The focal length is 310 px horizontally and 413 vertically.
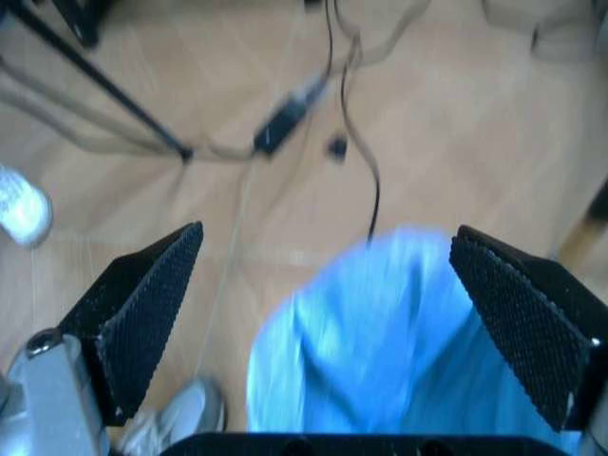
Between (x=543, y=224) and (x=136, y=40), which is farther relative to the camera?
(x=136, y=40)

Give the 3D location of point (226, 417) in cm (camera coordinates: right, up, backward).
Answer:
(-12.1, -22.6, -49.1)

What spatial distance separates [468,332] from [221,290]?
1.474ft

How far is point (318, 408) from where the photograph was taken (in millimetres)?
246

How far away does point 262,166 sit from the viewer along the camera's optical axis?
0.703 metres

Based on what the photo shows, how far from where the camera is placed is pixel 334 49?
822 mm

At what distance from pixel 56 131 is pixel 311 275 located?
3.128 feet

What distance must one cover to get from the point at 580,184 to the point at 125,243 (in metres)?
0.895

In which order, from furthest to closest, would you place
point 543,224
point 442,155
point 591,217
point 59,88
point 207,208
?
1. point 59,88
2. point 207,208
3. point 442,155
4. point 543,224
5. point 591,217

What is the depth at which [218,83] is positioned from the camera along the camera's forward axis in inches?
34.76

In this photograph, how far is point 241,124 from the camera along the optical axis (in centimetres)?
78.3

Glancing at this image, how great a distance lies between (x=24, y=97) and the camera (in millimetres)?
1127

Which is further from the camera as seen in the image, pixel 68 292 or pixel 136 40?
pixel 136 40

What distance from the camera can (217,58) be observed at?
3.085 ft

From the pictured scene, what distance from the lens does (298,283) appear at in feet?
1.841

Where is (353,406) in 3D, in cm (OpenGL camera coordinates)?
(4.2, -10.9, -25.2)

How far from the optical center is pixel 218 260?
62.3 centimetres

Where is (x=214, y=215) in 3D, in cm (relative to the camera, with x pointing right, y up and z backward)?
(-19.4, 2.2, -67.8)

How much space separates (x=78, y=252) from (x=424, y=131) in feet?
2.663

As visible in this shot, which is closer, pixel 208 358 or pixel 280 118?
pixel 208 358

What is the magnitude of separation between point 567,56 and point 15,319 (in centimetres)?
125.2

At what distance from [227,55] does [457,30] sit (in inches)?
24.92

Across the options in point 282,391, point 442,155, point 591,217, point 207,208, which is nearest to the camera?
point 282,391
